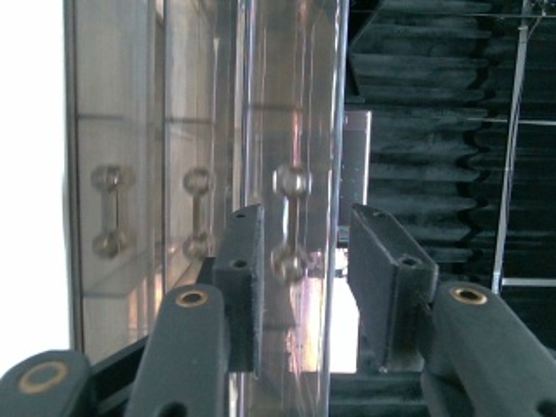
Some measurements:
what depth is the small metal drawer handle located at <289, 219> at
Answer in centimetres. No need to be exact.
13cm
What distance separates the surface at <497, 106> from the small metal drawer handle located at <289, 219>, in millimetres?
2041mm
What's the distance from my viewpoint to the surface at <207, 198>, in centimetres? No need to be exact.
14cm
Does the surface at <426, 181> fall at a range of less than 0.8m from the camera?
Nope
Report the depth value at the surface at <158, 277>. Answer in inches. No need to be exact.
6in
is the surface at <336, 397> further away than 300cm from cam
Nope
